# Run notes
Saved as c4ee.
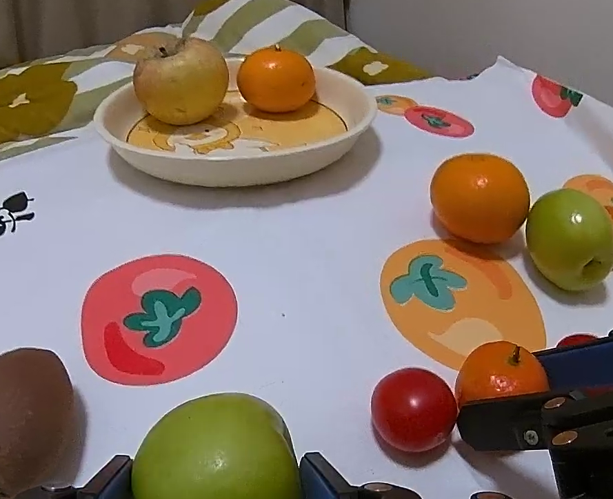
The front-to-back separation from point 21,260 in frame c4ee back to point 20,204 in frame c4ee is 47 millimetres.
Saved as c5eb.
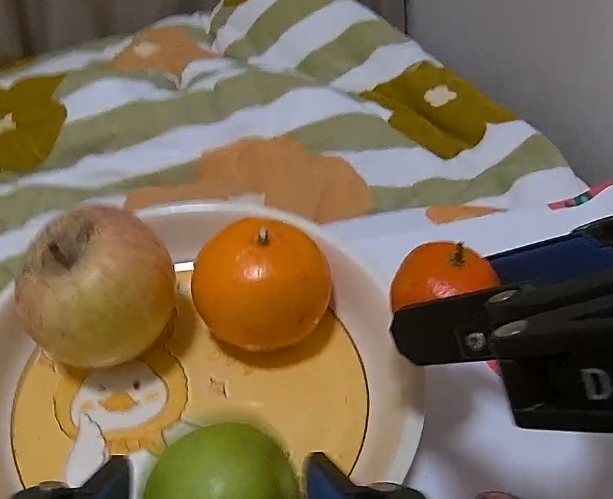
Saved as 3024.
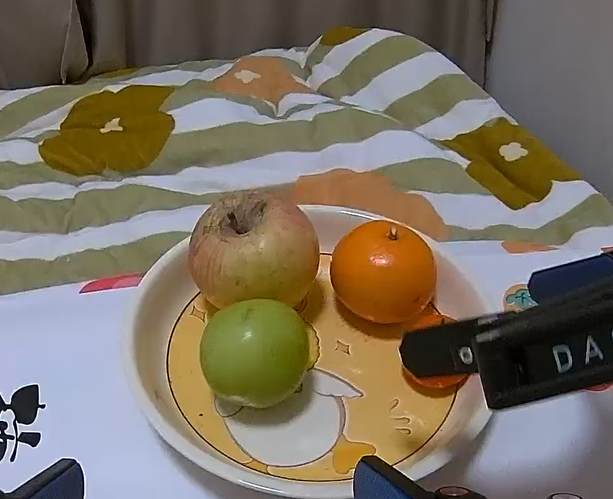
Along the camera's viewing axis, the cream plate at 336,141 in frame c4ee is 304 millimetres out.
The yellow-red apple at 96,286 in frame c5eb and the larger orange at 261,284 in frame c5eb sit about 66 millimetres from each other.
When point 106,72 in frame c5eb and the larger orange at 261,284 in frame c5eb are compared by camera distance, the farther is point 106,72 in frame c5eb.
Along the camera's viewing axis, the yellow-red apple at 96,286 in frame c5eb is 185 millimetres out.
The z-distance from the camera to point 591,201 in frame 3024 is 677 millimetres.
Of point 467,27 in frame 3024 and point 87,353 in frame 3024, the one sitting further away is point 467,27 in frame 3024.
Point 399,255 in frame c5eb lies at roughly 295 millimetres from the camera.
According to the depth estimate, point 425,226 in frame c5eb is 329 millimetres from the camera.
